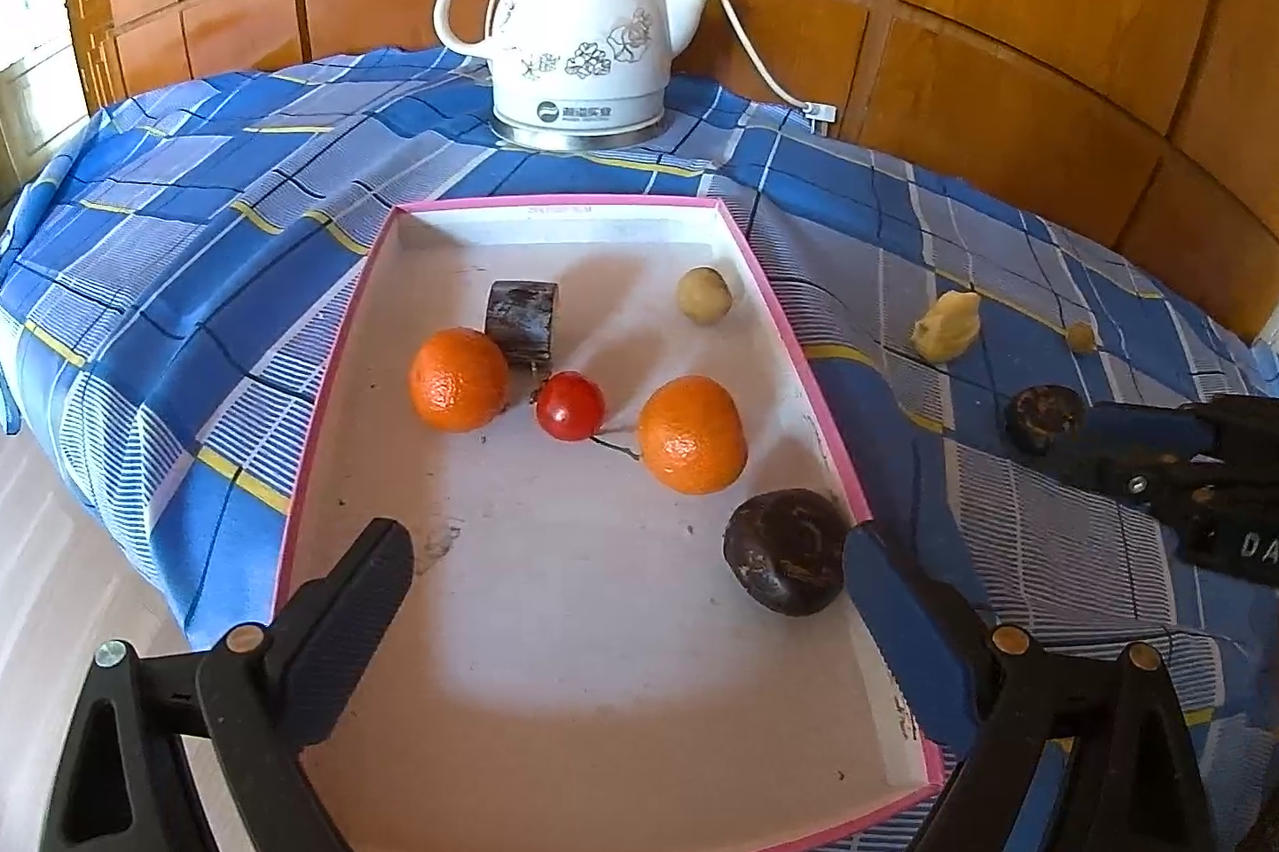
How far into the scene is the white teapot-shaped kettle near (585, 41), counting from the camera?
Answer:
Roughly 342 millimeters
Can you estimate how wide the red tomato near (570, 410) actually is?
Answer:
Roughly 26 millimeters
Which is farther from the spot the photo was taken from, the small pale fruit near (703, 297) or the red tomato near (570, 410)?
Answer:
The small pale fruit
